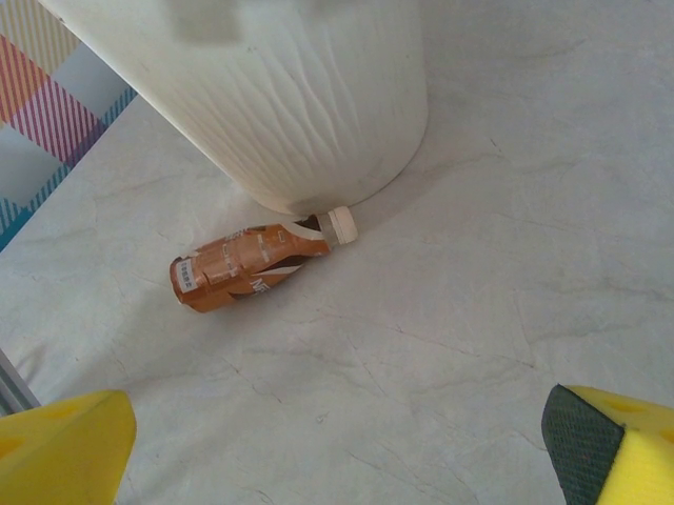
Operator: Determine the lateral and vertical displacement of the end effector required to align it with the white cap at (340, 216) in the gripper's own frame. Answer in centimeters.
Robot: right 0.5, then down 5.6
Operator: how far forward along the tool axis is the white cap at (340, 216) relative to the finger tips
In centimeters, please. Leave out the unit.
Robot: 26.8
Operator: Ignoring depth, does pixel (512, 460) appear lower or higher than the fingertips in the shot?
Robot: Lower.
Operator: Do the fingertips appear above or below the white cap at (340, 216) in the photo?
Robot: Below.
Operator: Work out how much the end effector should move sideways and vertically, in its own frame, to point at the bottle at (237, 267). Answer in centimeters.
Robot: left 8.1, then down 9.0
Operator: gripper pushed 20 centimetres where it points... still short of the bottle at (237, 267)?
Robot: Yep.
